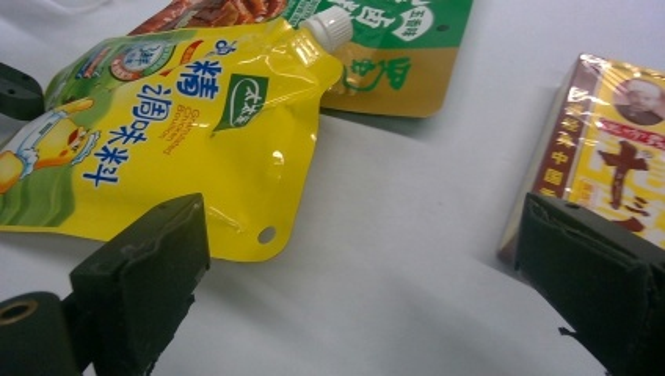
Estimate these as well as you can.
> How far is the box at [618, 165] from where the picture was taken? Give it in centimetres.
About 13.7 cm.
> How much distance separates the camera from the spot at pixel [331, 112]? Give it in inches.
About 7.8 in.
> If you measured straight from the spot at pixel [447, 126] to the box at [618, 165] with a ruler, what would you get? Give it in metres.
About 0.076 m.
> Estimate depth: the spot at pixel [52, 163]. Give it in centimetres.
About 15.8 cm.
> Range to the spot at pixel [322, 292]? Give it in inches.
About 5.6 in.
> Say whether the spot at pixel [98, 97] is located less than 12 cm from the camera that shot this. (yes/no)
No.
